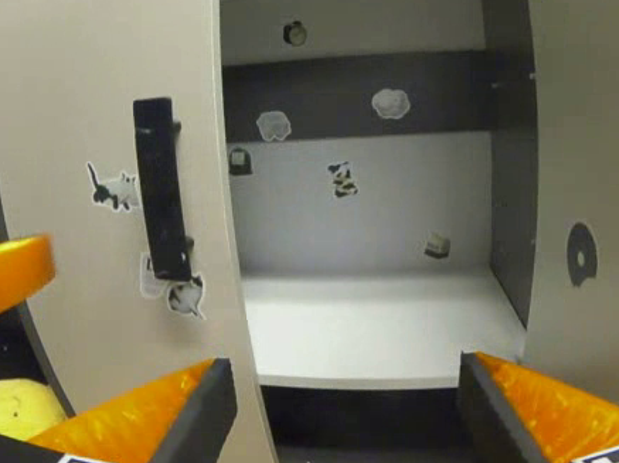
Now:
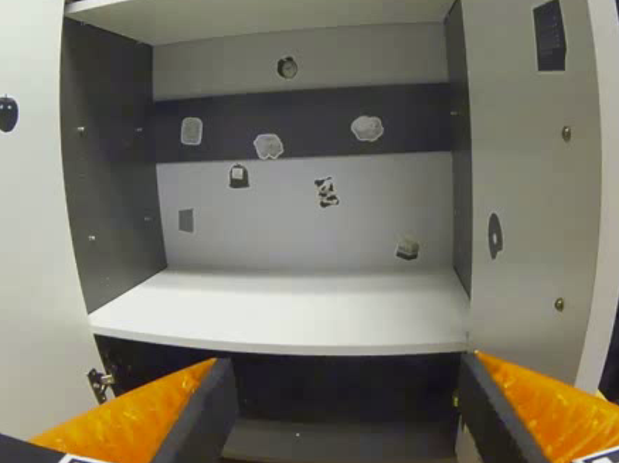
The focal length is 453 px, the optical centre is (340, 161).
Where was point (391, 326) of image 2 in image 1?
[417, 341]
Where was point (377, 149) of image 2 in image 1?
[402, 128]
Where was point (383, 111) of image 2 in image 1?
[409, 83]
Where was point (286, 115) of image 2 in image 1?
[295, 89]
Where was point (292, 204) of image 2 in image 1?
[302, 194]
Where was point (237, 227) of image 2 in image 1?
[238, 220]
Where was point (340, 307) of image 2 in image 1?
[361, 322]
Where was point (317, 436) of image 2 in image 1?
out of view
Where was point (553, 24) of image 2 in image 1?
out of view
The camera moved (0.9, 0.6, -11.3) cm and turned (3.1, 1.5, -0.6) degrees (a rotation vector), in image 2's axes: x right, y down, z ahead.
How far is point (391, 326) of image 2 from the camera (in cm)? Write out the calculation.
Same point in image 1: (417, 341)
Lens distortion: too large to triangulate
Estimated depth ≈ 50.6 cm
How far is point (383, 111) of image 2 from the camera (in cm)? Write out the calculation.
Same point in image 1: (409, 83)
Lens distortion: too large to triangulate
Estimated depth ≈ 71.7 cm
